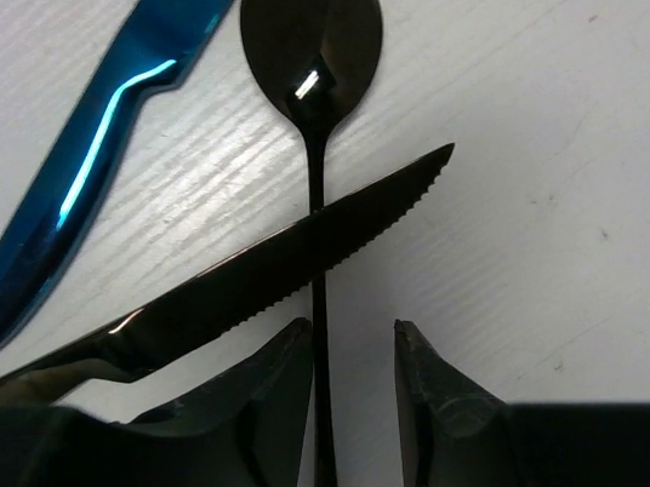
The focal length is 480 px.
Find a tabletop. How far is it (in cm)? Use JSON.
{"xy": [574, 165], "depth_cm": 15.2}
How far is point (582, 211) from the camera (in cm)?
15.5
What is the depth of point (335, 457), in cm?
15.8
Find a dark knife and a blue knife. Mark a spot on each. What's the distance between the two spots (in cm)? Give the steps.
Dark knife: at (271, 261), depth ≈ 14.2 cm
Blue knife: at (101, 152), depth ≈ 13.0 cm
Difference in the image plane ≈ 5.4 cm
Depth difference = 14.2 − 13.0 = 1.2 cm
Distance = √(difference in the image plane² + depth difference²) = √(5.4² + 1.2²) = 5.5 cm
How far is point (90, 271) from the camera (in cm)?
13.8
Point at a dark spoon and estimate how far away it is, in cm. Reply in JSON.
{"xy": [312, 30], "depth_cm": 13.0}
